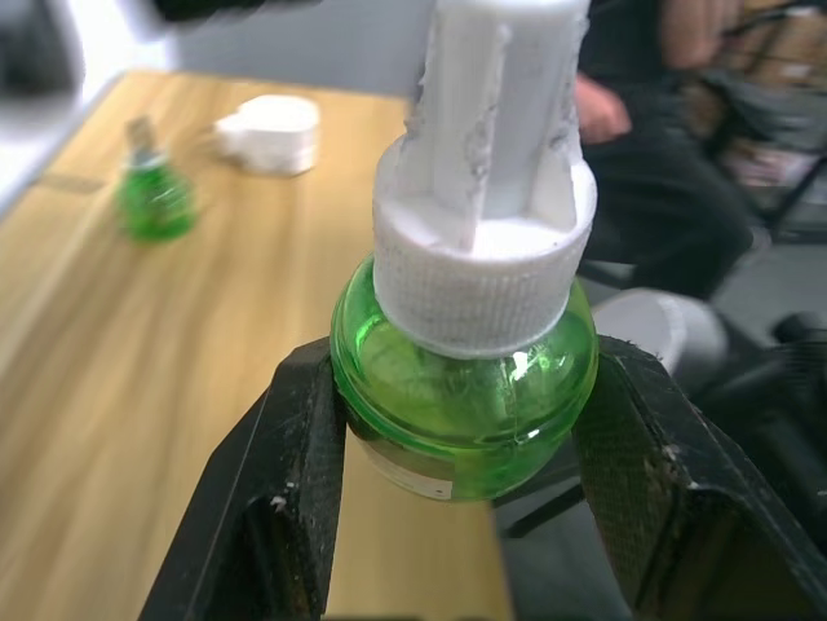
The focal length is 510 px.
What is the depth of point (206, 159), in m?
0.392
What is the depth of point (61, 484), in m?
0.211
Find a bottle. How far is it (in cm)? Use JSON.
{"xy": [463, 339], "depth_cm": 6.3}
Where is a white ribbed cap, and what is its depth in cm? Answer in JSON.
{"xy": [486, 194], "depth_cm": 5.6}
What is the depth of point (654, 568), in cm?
6.4
